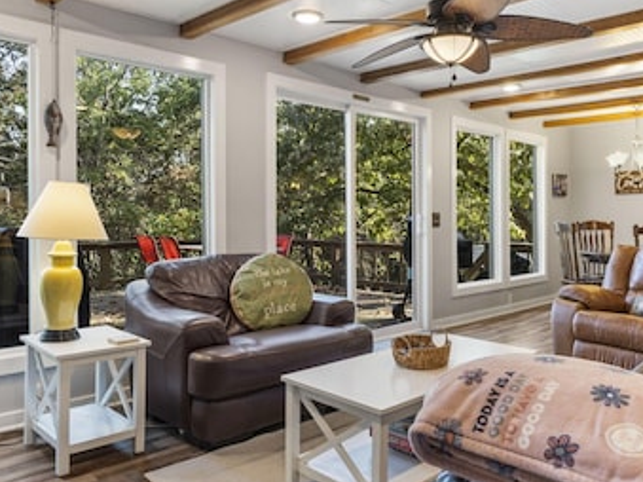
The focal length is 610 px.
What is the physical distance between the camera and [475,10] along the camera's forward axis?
272cm

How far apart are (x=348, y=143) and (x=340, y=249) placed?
0.93 meters

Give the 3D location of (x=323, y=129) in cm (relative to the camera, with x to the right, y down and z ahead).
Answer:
(3, -94, 512)

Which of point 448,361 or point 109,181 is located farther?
point 109,181

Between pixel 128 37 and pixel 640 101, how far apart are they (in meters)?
5.17

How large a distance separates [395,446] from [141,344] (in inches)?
51.6

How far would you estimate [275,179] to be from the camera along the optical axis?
4.64 meters

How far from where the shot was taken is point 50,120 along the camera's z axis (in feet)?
11.5

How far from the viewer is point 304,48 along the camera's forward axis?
446 cm

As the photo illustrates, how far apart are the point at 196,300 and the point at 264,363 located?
2.33 ft

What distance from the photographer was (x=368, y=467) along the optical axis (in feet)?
8.18

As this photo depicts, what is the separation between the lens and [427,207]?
5.85m

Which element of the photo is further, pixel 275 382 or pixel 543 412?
pixel 275 382

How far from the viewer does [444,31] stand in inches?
114

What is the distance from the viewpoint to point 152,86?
13.4 ft

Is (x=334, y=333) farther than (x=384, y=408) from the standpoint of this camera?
Yes

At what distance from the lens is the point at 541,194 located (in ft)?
24.5

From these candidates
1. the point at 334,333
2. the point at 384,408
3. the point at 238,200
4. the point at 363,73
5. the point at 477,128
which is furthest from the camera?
the point at 477,128

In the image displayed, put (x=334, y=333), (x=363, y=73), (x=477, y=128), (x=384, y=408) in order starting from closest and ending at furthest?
(x=384, y=408) → (x=334, y=333) → (x=363, y=73) → (x=477, y=128)

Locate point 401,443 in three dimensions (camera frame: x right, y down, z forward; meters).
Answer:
(0.36, 0.89, 2.69)

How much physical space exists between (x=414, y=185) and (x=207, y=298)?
2.87 metres

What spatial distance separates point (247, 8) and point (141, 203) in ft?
4.71

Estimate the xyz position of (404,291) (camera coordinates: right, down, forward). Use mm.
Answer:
(836, 492, 5958)
